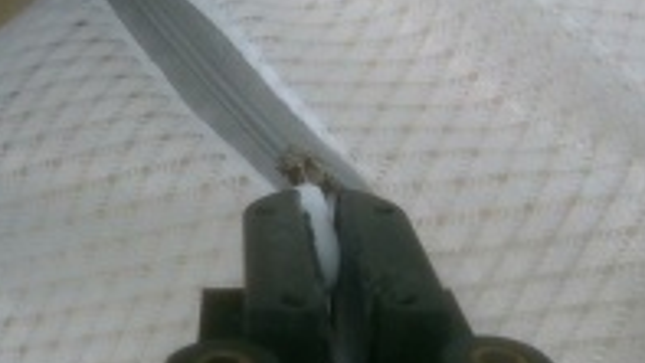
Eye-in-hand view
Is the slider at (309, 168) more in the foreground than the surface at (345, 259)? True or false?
false
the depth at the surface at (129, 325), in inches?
6in
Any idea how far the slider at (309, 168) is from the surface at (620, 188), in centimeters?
6cm
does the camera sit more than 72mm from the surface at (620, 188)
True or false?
true
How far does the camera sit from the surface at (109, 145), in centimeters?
16cm
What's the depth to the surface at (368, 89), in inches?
6in
